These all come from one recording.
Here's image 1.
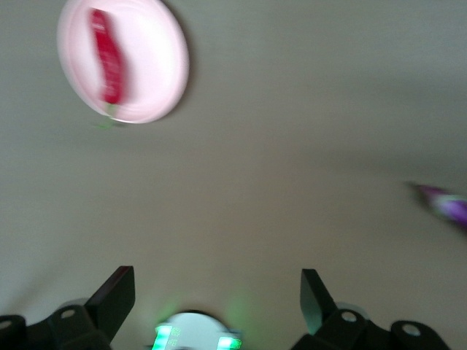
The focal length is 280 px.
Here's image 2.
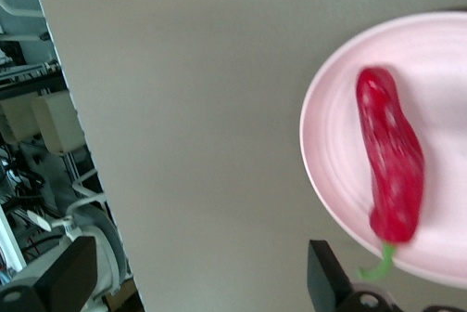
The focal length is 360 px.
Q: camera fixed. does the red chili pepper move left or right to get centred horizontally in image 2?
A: left
